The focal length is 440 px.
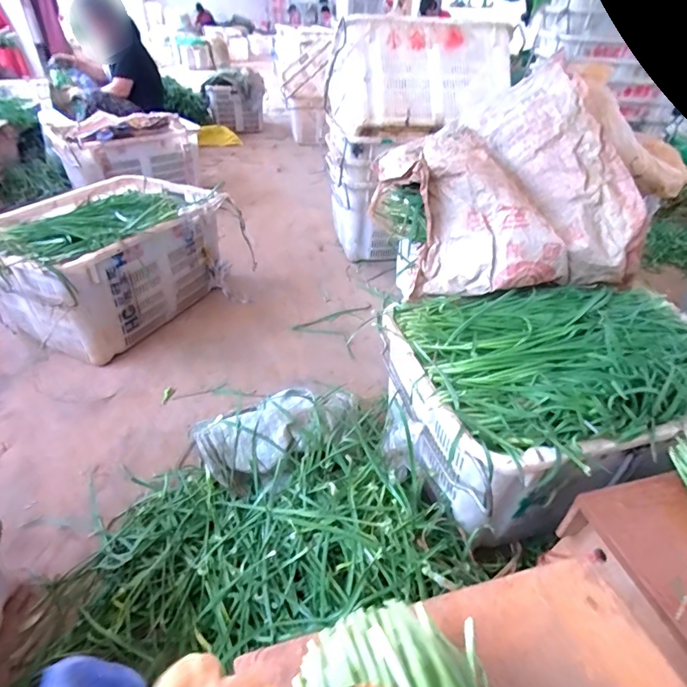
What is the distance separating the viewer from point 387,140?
4.686 feet

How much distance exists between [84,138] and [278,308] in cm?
111.9

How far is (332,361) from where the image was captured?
1.302 meters

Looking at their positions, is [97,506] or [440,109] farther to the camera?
[440,109]

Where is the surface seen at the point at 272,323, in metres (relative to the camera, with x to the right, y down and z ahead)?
(-0.230, -0.066, 1.438)

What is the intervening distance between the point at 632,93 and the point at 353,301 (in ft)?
4.653

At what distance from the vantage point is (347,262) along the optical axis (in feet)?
5.690

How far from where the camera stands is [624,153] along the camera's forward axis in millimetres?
952

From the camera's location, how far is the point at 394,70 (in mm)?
1373

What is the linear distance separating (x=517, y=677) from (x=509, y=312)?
64.2 centimetres

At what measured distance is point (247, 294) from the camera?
152.9 centimetres

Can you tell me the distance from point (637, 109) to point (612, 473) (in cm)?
170.8

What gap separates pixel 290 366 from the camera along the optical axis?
4.189 ft

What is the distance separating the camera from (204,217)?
1.341 metres

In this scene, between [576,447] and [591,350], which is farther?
[591,350]

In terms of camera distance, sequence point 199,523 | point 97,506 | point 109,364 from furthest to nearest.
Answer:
point 109,364 → point 97,506 → point 199,523

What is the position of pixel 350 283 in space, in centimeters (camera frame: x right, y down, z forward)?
(2.4, -22.4, 163.8)

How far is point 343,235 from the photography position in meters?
1.725

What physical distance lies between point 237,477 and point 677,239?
6.378 feet

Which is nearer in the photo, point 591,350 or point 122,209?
point 591,350

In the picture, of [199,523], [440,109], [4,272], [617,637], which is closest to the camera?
[617,637]

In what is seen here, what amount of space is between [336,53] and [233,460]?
1.268 meters

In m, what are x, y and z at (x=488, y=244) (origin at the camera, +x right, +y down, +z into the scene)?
(0.309, -0.212, 0.943)
